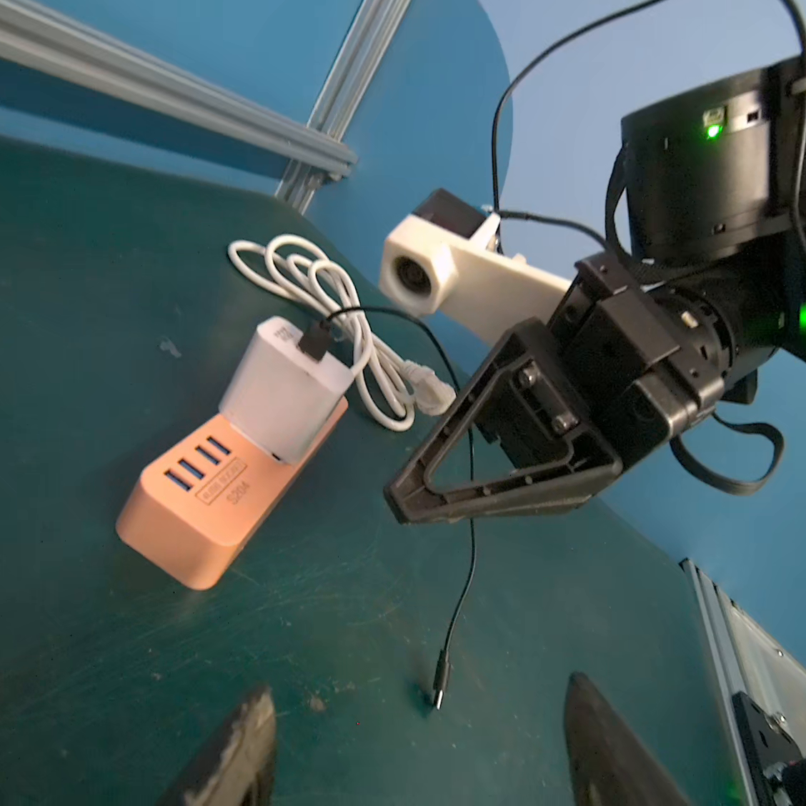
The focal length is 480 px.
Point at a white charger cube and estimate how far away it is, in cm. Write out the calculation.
Position in the image: (283, 393)
Edge pixels: (240, 362), (328, 419)
Size in pixels = sqrt((328 - 240)**2 + (419 - 362)**2) = 105 px
Physical size ~ 4.8 cm
Depth = focal length * physical size / size in pixels = 480 * 4.8 / 105 = 21.9 cm
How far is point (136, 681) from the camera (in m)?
0.17
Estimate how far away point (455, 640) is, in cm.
27.4
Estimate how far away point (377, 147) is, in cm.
59.6
